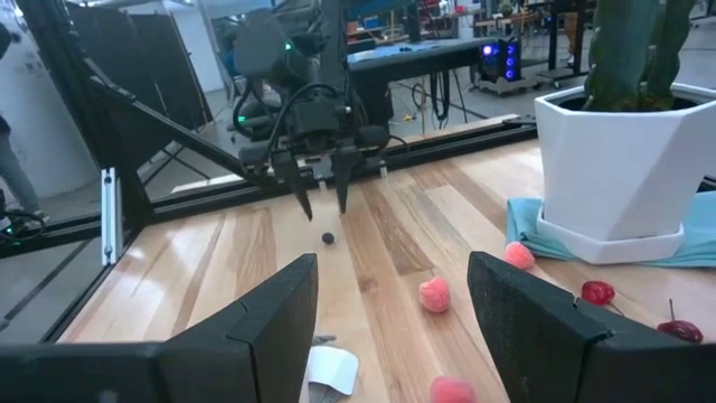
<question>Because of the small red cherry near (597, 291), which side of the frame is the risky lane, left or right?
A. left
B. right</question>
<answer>B</answer>
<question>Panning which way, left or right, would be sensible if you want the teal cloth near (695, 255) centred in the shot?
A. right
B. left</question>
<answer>A</answer>
